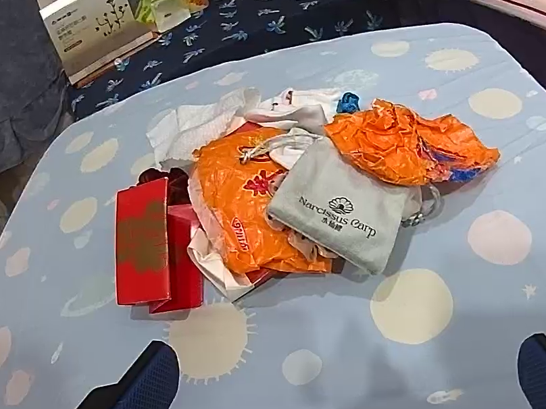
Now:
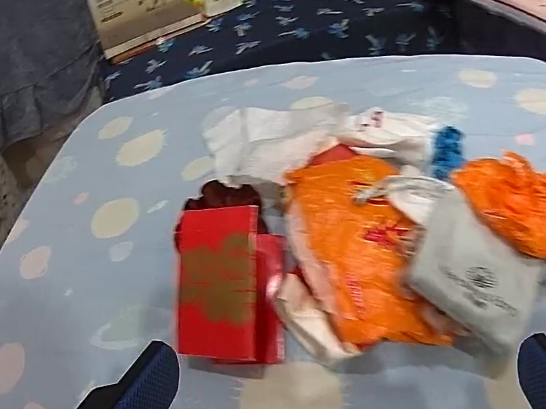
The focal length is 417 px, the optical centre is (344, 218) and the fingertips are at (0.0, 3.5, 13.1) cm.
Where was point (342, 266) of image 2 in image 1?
[228, 213]
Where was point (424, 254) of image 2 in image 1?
[283, 189]
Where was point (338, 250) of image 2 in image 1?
[225, 200]
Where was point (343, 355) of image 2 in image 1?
[238, 287]
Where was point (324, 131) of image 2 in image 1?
[233, 112]
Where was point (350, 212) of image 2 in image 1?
[236, 170]
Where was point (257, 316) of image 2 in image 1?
[173, 264]
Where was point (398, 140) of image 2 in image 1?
[294, 110]
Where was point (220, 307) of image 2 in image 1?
[144, 261]
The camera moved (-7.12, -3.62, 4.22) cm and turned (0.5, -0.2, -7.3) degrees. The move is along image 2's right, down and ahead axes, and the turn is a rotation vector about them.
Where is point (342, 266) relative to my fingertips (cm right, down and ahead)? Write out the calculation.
Match in image 1: (228, 213)
Lens distortion: small
With the camera's turn undone = (228, 213) rotated by (-0.5, 0.2, 7.3) degrees = (231, 202)
Shift in x = 231 − 342 = -111 px
Pixels from centre = 231 − 344 = -113 px
Depth = (focal length × move right − pixels from centre × move ahead) / shift = (417 × (-7.12) − (-113) × 4.22) / (-111) = (-2969.04 − (-476.86)) / (-111) = -2492.18 / (-111) = 22.5 cm
Right of the camera = (x − centre x) × depth / focal length = (342 − 344) × 22.5 / 417 = -0.1 cm
Down from the camera = (y − centre y) × depth / focal length = (266 − 218) × 22.5 / 417 = 2.6 cm
From the fingertips = (right, down, depth) − fingertips = (-0.1, 2.6, 22.5) − (0.0, 3.5, 13.1) = (-0.1, -0.9, 9.4) cm
Between the fingers? no
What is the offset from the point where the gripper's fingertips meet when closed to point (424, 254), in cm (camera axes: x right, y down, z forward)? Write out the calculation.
Match in image 1: (283, 189)
Lens distortion: small
With the camera's turn undone = (283, 189) rotated by (-0.5, 0.2, 7.3) degrees = (288, 185)
Shift in x = 288 − 424 = -136 px
Pixels from centre = 288 − 344 = -56 px
Depth = (focal length × move right − pixels from centre × move ahead) / shift = (417 × (-7.12) − (-56) × 4.22) / (-136) = (-2969.04 − (-236.32)) / (-136) = -2732.72 / (-136) = 20.1 cm
Right of the camera = (x − centre x) × depth / focal length = (424 − 344) × 20.1 / 417 = 3.9 cm
Down from the camera = (y − centre y) × depth / focal length = (254 − 218) × 20.1 / 417 = 1.7 cm
From the fingertips = (right, down, depth) − fingertips = (3.9, 1.7, 20.1) − (0.0, 3.5, 13.1) = (3.9, -1.8, 7.0) cm
Between the fingers? no
